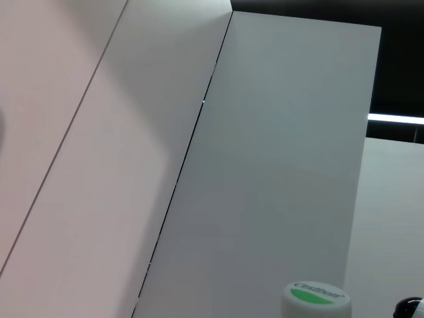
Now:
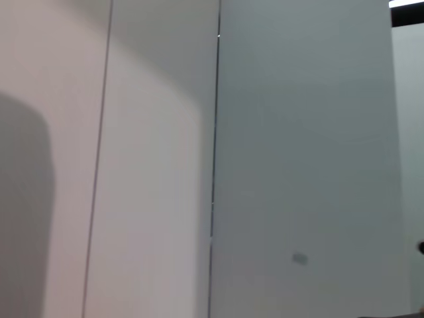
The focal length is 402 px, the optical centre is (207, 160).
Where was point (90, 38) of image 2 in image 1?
[78, 54]
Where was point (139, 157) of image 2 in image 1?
[92, 186]
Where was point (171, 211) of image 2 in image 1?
[109, 252]
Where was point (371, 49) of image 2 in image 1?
[342, 144]
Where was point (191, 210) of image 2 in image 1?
[130, 257]
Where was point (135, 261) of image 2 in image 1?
[54, 297]
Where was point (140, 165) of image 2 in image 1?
[91, 194]
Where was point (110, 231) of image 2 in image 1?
[37, 256]
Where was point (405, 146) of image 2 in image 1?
[352, 249]
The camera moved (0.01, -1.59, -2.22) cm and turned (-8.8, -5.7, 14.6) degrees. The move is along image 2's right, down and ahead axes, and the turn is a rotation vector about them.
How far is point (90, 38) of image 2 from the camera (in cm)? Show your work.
In image 1: (78, 54)
Lens distortion: small
Corrected for the turn = (78, 54) rotated by (8.8, 5.7, -14.6) degrees = (85, 22)
Parallax in y = 22 - 38 = -16 px
Pixels from centre = 22 - 160 = -138 px
Depth = (focal length * move down - pixels from centre * move ahead) / parallax = (402 * (-1.59) - (-138) * (-2.22)) / (-16) = (-639.18 - 306.36) / (-16) = -945.54 / (-16) = 59.1 cm
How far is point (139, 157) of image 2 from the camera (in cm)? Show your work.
In image 1: (92, 186)
Lens distortion: small
Corrected for the turn = (92, 186) rotated by (8.8, 5.7, -14.6) degrees = (136, 147)
Parallax in y = 147 - 157 = -10 px
Pixels from centre = 147 - 160 = -13 px
Depth = (focal length * move down - pixels from centre * move ahead) / parallax = (402 * (-1.59) - (-13) * (-2.22)) / (-10) = (-639.18 - 28.86) / (-10) = -668.04 / (-10) = 66.8 cm
